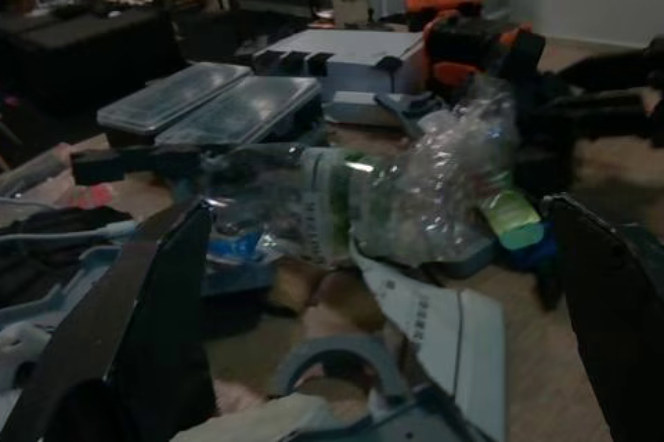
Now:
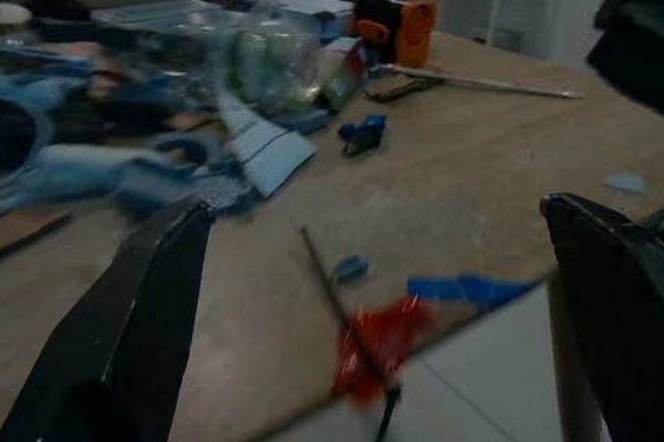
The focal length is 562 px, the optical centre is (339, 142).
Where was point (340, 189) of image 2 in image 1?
hidden
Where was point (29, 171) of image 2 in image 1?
out of view
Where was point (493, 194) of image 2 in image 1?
out of view
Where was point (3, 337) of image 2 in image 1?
out of view
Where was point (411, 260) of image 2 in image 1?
out of view
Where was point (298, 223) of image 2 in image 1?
out of view
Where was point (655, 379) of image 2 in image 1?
on the gripper
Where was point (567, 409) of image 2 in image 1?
out of view
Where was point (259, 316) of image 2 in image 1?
out of view
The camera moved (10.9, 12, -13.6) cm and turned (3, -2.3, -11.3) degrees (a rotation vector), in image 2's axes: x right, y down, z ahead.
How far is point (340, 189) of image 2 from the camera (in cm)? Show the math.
Same point in image 1: hidden, so can't triangulate
Depth: about 36.8 cm
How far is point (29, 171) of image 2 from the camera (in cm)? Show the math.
Same point in image 1: out of view, so can't triangulate
Depth: about 36.2 cm
